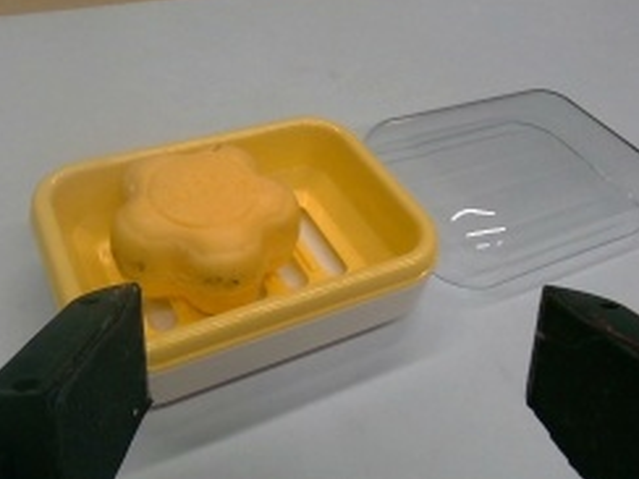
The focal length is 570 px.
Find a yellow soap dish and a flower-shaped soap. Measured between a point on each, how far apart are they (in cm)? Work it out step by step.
Yellow soap dish: pixel (346, 286), depth ≈ 18.2 cm
Flower-shaped soap: pixel (202, 234), depth ≈ 17.7 cm
Difference in the image plane ≈ 4.8 cm
Depth difference = 18.2 - 17.7 = 0.5 cm
Distance = √(difference in the image plane² + depth difference²) = √(4.8² + 0.5²) = 4.8 cm
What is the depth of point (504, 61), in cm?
37.0
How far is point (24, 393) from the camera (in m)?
0.064
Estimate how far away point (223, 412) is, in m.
0.188
